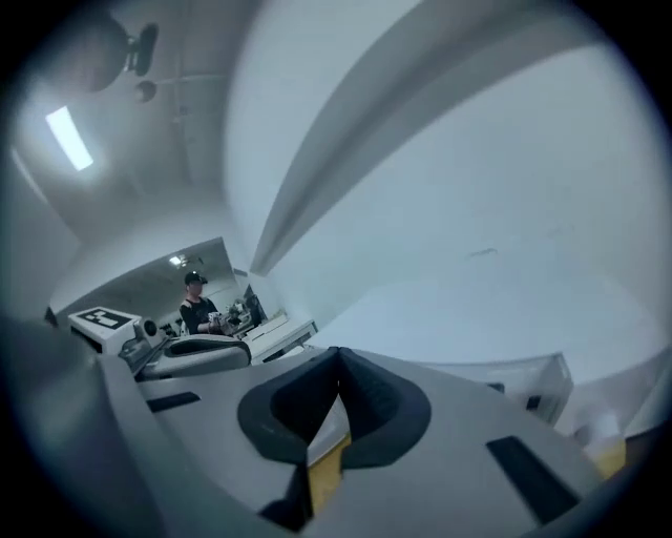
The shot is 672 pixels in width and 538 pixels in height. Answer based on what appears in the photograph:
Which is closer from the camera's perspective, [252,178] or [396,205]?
[396,205]

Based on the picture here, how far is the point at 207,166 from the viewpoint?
1.687 metres

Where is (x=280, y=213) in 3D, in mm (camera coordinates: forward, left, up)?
(863, 336, 316)

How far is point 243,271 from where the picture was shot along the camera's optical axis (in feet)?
6.805

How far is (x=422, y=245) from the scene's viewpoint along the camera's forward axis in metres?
0.438

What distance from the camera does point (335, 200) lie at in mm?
647

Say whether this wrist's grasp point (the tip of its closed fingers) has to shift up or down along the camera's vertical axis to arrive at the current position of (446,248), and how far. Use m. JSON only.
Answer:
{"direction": "up", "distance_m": 0.108}

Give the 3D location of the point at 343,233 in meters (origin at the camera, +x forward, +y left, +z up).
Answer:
(0.680, -0.022, 0.150)

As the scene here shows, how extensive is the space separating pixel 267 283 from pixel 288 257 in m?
1.079

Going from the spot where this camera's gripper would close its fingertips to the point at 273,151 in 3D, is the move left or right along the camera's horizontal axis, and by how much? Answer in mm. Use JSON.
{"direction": "left", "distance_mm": 273}

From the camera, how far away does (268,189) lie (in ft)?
2.329

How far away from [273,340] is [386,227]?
1119mm

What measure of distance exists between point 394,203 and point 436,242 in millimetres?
174

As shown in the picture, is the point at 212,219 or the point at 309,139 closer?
the point at 309,139

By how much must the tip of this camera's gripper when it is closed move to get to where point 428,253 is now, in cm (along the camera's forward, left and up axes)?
(32.4, -27.2, 9.6)

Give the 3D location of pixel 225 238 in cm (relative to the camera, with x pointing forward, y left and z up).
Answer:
(201.3, 166.1, 44.4)

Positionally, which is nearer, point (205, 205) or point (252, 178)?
point (252, 178)

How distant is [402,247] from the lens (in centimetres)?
49.2

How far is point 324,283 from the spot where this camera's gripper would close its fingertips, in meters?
0.834

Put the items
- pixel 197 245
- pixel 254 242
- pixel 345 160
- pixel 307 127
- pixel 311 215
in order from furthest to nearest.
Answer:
pixel 197 245 → pixel 254 242 → pixel 311 215 → pixel 345 160 → pixel 307 127

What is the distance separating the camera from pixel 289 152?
1.599ft

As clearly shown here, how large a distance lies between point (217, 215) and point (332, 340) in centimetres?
266.5

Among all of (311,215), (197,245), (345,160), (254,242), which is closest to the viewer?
(345,160)

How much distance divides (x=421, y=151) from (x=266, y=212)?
79.1 centimetres

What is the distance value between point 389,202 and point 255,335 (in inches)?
60.38

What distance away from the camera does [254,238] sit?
1.193 metres

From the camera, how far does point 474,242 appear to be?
0.326m
